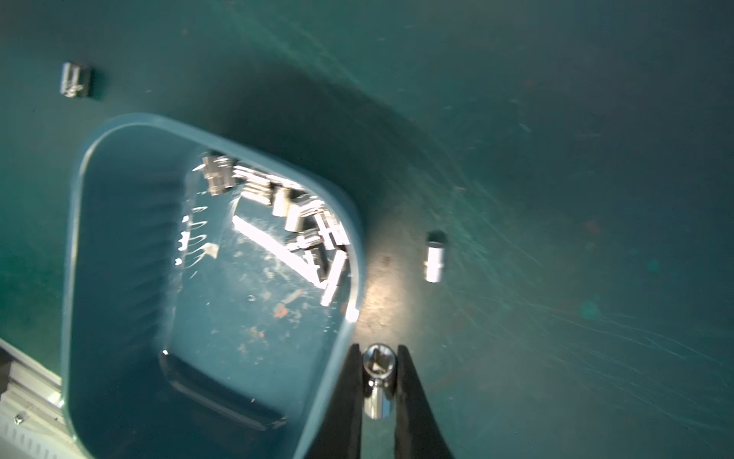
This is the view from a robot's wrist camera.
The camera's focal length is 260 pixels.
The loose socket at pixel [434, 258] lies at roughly 172 mm from the camera.
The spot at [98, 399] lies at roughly 187 mm from the camera.
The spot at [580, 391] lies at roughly 187 mm from the camera.
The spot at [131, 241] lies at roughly 171 mm from the camera.
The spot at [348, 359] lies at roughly 91 mm from the camera.
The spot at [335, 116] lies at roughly 173 mm from the camera.
